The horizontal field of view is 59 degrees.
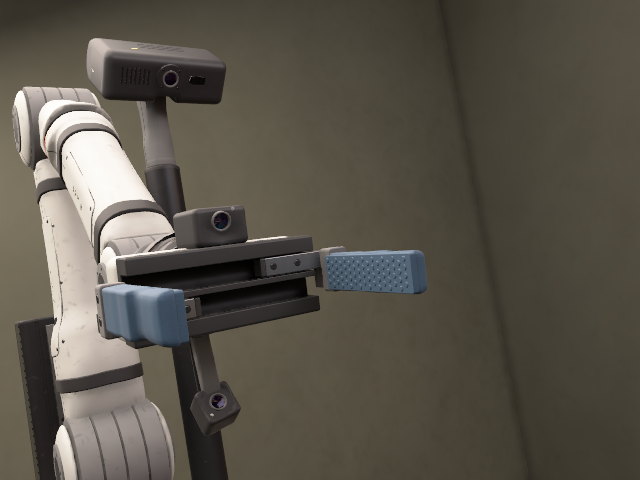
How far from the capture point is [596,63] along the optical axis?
6.092 feet

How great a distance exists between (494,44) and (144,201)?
203.8cm

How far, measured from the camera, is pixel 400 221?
2.11 meters

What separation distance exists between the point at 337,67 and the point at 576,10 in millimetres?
825

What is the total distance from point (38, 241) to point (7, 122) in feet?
1.04

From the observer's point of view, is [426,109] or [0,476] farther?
[426,109]

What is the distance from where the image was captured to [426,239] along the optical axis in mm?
2165

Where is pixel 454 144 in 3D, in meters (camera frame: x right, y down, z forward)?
(0.553, -0.392, 2.321)

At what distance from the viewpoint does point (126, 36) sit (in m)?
1.66

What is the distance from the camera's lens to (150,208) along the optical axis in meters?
0.46

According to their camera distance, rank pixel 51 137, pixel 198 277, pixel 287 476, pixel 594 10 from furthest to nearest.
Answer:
pixel 594 10 > pixel 287 476 > pixel 51 137 > pixel 198 277

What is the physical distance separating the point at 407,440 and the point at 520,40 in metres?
1.51

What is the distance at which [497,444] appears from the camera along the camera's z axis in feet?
7.24

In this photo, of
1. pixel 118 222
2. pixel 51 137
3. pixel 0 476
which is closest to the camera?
pixel 118 222

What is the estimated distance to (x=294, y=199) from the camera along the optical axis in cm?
188.0

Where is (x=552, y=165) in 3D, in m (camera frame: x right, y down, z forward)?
(0.837, -0.268, 2.033)

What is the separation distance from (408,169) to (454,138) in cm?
30.4

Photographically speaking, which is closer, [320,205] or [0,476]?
[0,476]

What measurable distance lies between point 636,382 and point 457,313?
636 millimetres

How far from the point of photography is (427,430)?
2036 millimetres

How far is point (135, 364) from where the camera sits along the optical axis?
647 mm

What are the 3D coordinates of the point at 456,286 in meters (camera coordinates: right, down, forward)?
(0.535, 0.182, 2.213)
